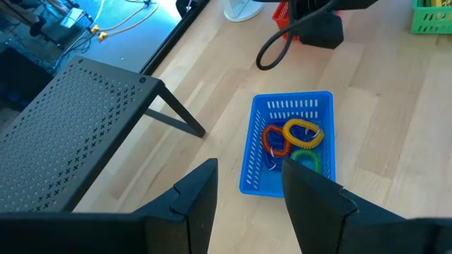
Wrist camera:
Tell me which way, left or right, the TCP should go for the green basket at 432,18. right
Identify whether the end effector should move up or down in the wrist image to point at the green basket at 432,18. up
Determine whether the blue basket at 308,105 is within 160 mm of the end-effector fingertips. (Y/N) N
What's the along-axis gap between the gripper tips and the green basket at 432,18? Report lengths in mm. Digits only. 290
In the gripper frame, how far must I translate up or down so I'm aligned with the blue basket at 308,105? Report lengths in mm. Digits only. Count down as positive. 28
